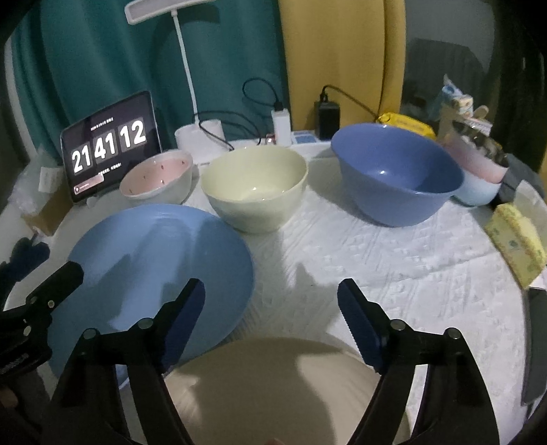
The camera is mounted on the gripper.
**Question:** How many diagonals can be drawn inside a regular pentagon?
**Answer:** A pentagon has five diagonals.

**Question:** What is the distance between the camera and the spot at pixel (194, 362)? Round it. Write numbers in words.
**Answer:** twelve centimetres

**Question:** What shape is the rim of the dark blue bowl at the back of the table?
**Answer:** Round

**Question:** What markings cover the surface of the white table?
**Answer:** It has small dark specks and smudges scattered across it.

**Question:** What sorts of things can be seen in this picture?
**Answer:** Bowls, a digital clock, curtains, black cables, gripper fingers and a white table

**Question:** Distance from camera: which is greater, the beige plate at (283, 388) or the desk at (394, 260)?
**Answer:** the desk

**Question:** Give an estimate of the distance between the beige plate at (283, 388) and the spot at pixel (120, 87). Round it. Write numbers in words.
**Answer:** fifty-seven centimetres

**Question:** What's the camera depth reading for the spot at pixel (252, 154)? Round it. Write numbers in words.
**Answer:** twenty-seven centimetres

